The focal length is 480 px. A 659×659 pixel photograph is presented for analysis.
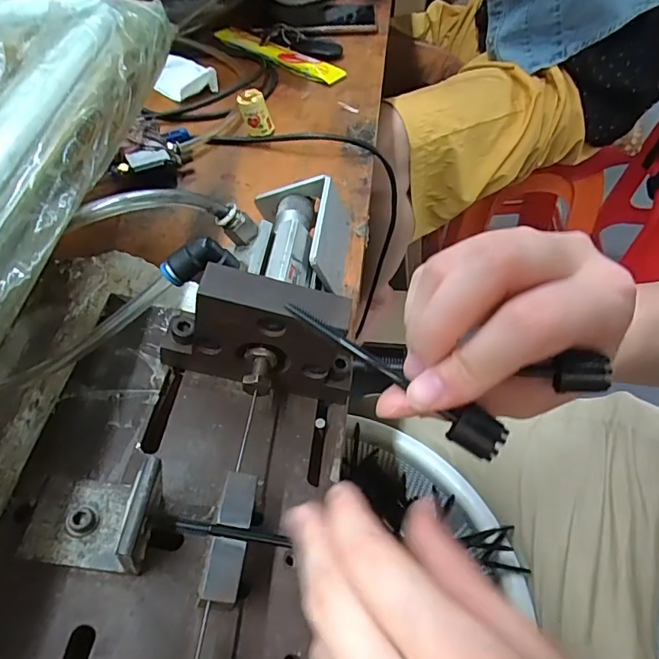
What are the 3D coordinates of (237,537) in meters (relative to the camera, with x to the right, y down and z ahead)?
(-0.038, 0.085, 0.196)

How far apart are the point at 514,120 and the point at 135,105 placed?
60.1 cm

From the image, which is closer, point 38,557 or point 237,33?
point 38,557

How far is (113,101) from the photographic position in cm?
26.0

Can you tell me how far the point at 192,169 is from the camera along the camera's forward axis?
452 millimetres

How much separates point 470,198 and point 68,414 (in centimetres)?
65.7

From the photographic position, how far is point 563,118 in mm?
733

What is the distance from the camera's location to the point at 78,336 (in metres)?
0.276

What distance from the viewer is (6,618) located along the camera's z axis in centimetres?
18.8

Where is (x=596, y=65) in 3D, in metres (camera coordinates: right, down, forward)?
(0.391, -0.386, 0.704)

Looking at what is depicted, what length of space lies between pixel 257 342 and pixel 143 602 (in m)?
0.121

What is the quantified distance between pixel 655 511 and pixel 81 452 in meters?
0.400

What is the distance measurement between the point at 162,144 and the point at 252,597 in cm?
38.9

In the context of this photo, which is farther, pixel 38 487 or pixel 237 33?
pixel 237 33

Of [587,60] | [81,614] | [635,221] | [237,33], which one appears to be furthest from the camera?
[635,221]

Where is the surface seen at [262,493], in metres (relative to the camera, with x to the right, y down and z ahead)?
(-0.033, 0.082, 0.239)

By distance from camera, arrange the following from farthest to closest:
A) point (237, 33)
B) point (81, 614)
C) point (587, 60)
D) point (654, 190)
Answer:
point (654, 190)
point (587, 60)
point (237, 33)
point (81, 614)

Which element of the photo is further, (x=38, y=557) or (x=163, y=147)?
(x=163, y=147)

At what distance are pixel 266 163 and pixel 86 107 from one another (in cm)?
23.0

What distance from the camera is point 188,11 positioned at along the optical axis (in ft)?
1.989

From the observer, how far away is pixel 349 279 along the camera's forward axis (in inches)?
14.37

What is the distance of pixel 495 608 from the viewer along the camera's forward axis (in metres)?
0.152

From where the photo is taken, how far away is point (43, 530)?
7.92 inches
